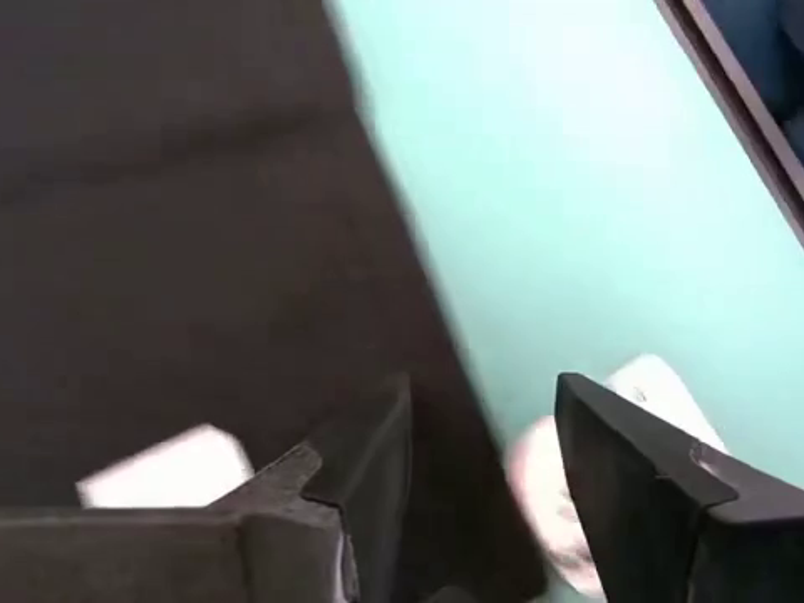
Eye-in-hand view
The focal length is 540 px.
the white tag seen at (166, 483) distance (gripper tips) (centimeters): 6.6
